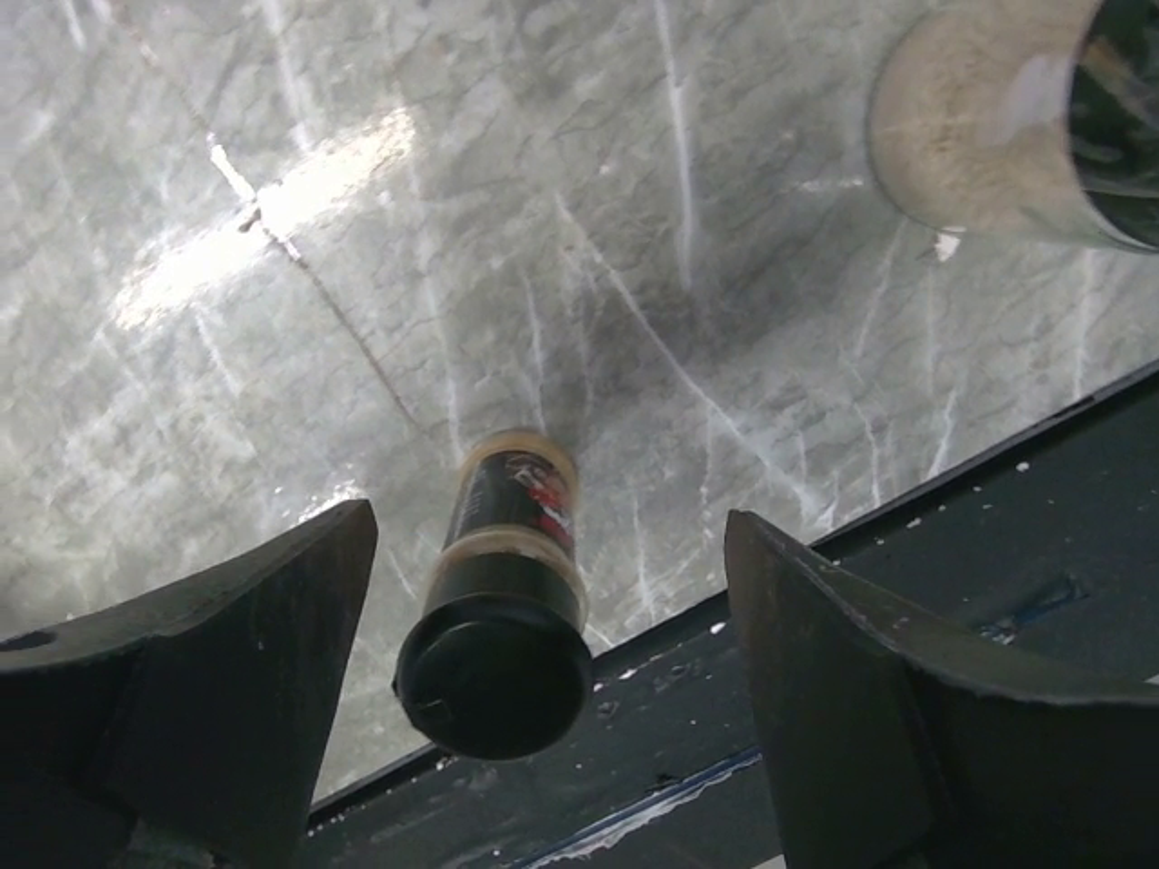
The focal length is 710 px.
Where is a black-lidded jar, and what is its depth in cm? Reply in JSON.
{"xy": [493, 679], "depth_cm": 14.1}
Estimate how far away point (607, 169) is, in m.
0.21
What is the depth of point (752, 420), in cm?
23.7
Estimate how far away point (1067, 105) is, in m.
0.13
